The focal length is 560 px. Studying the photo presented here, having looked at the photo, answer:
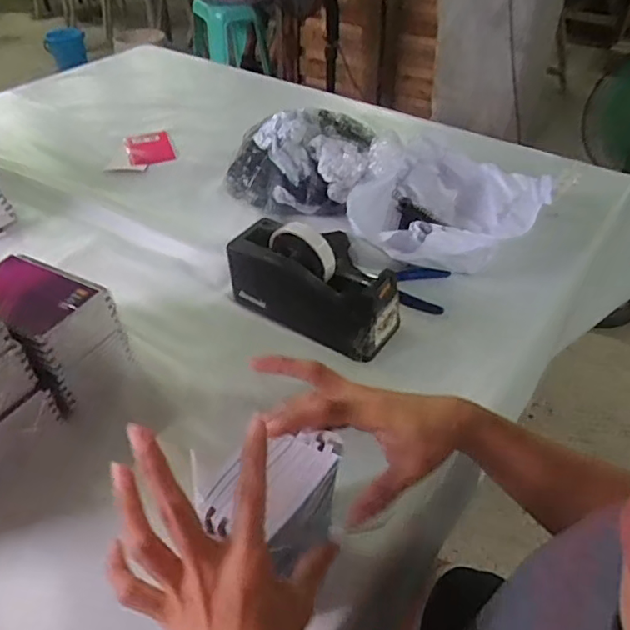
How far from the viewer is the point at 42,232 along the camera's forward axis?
0.817m

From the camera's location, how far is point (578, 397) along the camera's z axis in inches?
59.82

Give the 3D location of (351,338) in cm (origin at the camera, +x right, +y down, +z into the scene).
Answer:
(4.0, 2.6, 61.5)

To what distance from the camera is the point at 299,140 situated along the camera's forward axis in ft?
2.513

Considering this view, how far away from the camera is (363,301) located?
0.592 m

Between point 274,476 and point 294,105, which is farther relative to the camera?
point 294,105

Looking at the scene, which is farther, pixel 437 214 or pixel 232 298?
pixel 437 214

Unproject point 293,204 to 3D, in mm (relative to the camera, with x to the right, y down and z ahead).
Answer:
(-31, -162, 815)

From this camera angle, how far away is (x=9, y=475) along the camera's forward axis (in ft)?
1.749

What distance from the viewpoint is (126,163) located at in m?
0.958

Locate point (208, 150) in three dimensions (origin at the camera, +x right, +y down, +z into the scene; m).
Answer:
(-0.201, -0.312, 1.055)

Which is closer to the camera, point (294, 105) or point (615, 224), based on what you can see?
point (615, 224)

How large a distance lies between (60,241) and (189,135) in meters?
0.384

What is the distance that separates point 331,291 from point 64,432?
313 mm

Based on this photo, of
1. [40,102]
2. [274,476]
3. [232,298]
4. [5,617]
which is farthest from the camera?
[40,102]

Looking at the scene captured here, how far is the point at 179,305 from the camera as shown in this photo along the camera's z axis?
707mm

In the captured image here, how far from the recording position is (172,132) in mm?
1054

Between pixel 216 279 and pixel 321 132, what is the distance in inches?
9.99

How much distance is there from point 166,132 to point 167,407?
636 millimetres

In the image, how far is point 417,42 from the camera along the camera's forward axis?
2171mm

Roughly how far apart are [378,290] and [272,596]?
0.356 metres

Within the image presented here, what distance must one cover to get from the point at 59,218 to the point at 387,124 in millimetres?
644

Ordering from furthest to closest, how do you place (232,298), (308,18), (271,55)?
(271,55) > (308,18) > (232,298)
